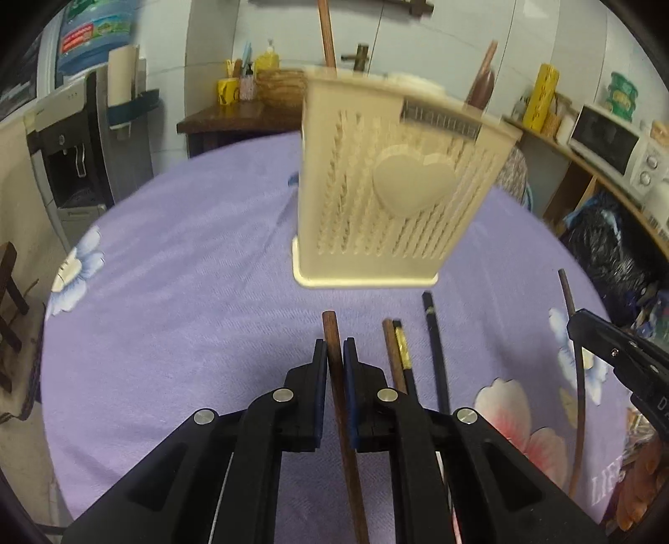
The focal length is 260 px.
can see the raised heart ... yep
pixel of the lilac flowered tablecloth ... (188, 272)
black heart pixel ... not in the image
